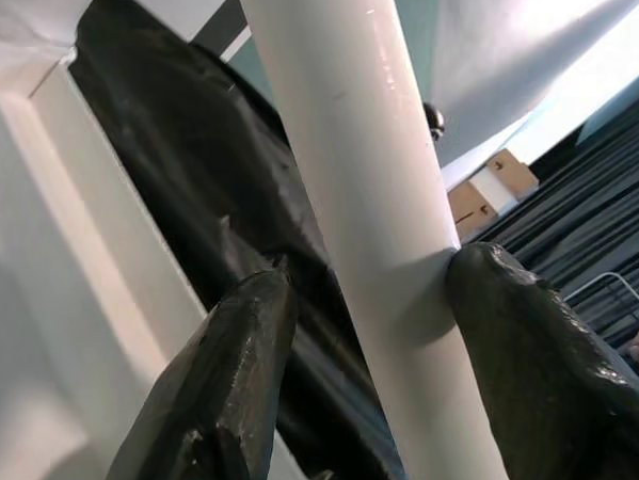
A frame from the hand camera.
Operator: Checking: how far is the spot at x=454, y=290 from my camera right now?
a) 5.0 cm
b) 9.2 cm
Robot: b
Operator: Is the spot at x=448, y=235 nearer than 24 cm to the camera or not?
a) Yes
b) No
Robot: a
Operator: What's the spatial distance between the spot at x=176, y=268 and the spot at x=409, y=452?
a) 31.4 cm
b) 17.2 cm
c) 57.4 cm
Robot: b
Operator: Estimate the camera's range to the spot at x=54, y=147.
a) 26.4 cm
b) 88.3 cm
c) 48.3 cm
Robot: a
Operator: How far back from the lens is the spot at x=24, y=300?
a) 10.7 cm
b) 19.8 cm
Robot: b
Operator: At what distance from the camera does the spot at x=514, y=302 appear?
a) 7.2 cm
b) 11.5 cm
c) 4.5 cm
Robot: a
